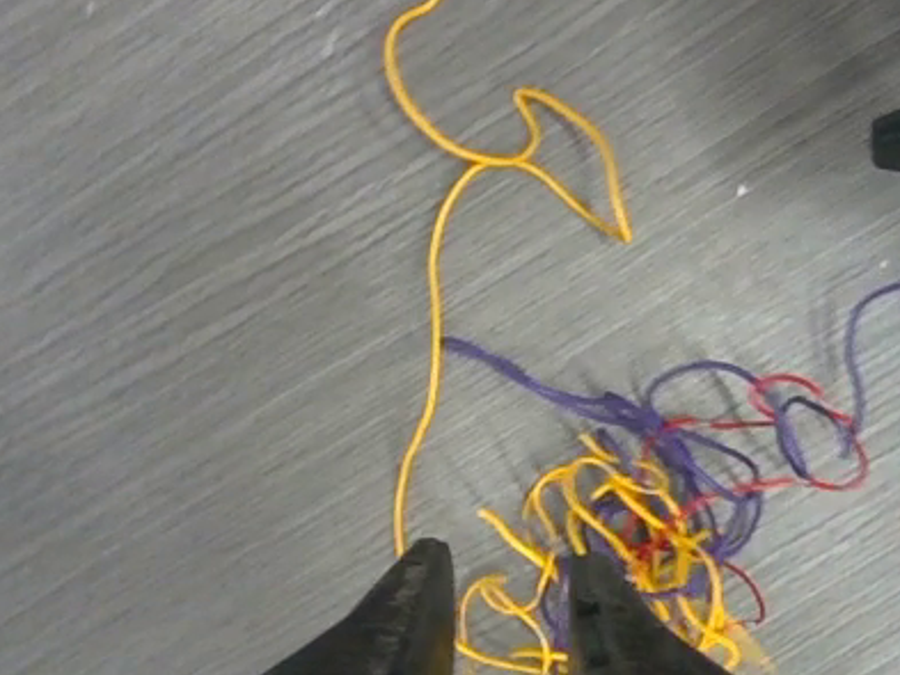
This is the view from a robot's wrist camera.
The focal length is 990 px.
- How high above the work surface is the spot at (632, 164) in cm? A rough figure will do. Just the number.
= 0
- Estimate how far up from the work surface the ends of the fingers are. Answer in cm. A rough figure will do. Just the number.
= 14
